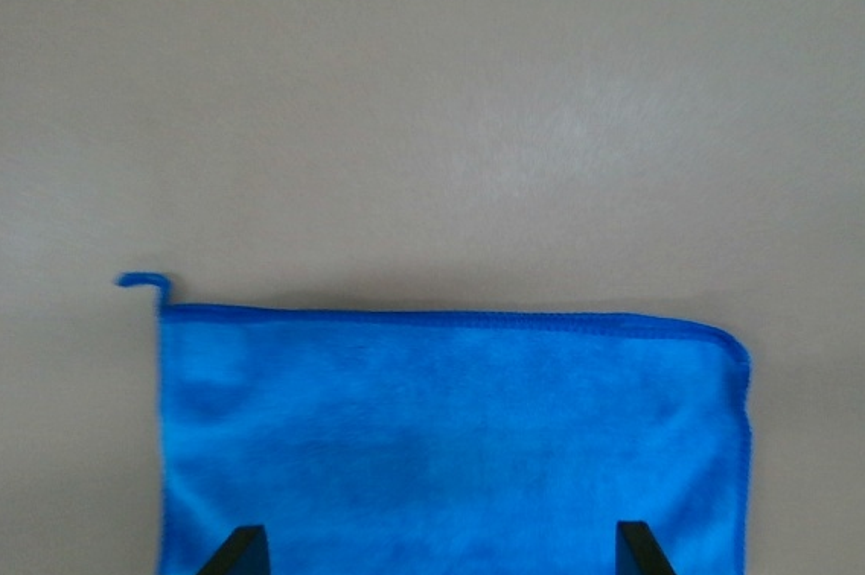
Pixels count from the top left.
distance from fingertips to the towel seen at (x=448, y=449) (cm):
12.7
